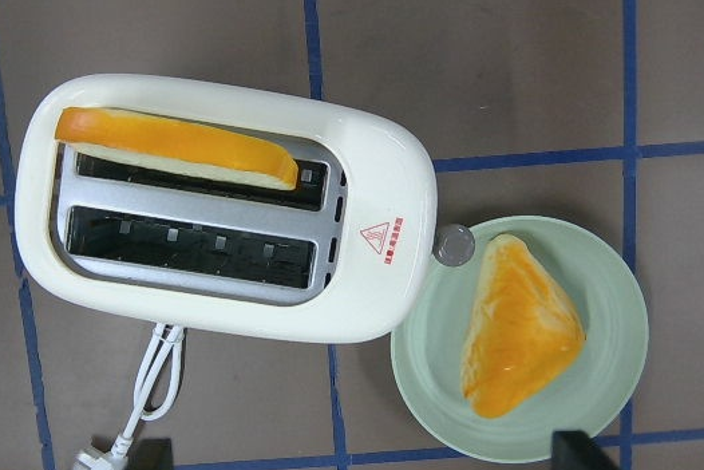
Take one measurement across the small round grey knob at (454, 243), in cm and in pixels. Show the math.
Actual size ~ 2.4 cm
Endpoints: (454, 224), (454, 267)
Apparent size = 267 - 224 = 43 px
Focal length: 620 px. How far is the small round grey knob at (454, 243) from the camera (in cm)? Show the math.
Depth = focal length * actual size / apparent size = 620 * 2.4 / 43 = 34.6 cm
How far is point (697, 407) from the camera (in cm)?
51.4
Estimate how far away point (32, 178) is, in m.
0.321
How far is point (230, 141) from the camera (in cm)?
24.9
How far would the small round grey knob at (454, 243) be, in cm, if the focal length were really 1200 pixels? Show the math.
Depth = focal length * actual size / apparent size = 1200 * 2.4 / 43 = 67.0 cm
